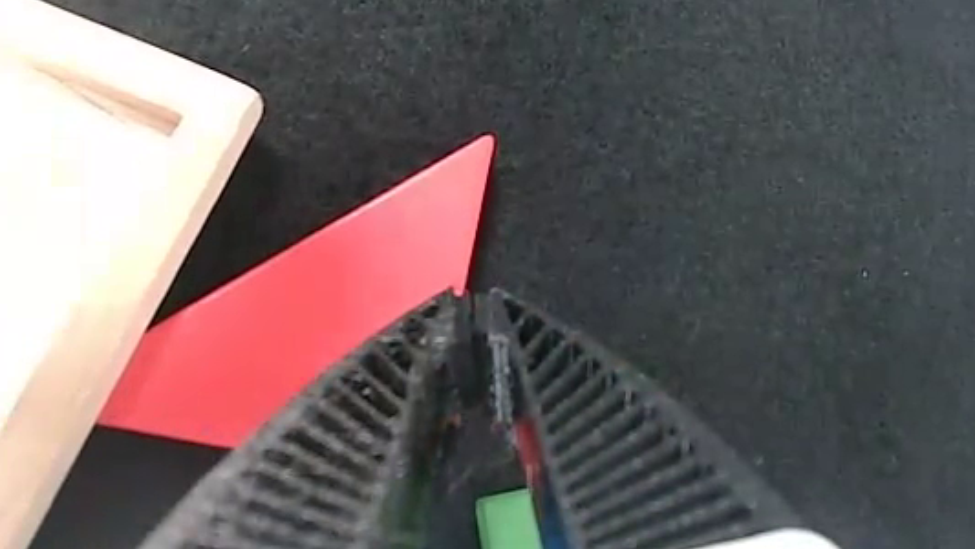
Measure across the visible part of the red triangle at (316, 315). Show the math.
Actual size ≈ 7.1 cm
Opposite edges: (122, 428), (478, 221)
Size in the image = √((478 − 122)² + (428 − 221)²) = 412 px
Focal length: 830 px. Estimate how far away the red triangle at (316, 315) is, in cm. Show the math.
Distance = focal length × actual size ÷ size in the image = 830 × 7.1 ÷ 412 = 14.3 cm
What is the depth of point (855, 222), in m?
0.193
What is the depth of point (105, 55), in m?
0.153
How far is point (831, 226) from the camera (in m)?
0.191
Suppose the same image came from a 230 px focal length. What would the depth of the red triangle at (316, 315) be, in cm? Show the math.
Distance = focal length × actual size ÷ size in the image = 230 × 7.1 ÷ 412 = 4.0 cm
